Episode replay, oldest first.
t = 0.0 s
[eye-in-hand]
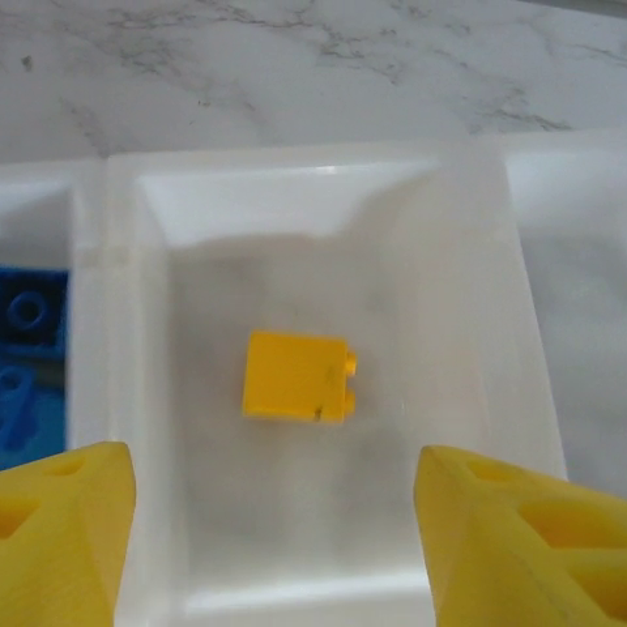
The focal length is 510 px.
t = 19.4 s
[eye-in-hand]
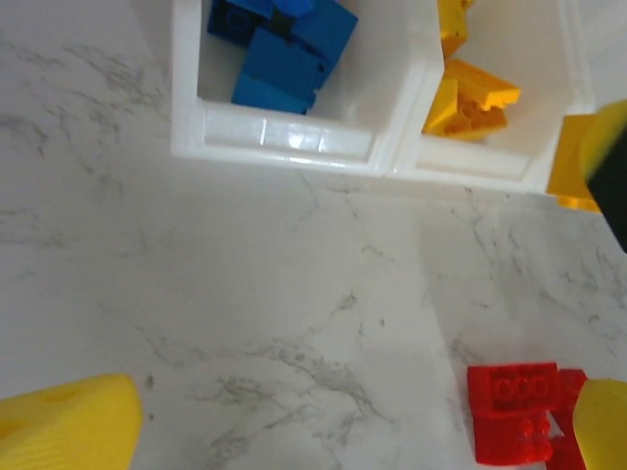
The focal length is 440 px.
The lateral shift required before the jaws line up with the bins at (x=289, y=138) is 3.7 cm left.
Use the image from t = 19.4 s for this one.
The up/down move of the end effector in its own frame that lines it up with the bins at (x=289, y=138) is 1.9 cm up.
